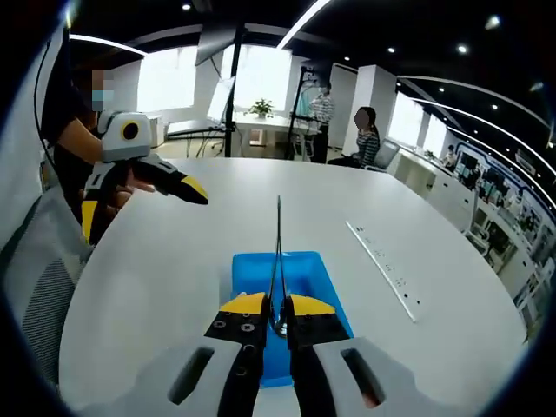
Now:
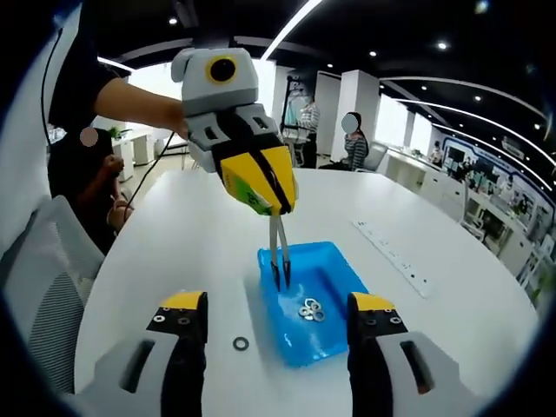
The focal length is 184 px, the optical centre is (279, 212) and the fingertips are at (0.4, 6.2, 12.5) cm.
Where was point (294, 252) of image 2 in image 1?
[273, 260]
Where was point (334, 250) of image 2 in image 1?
[319, 261]
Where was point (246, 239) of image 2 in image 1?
[233, 236]
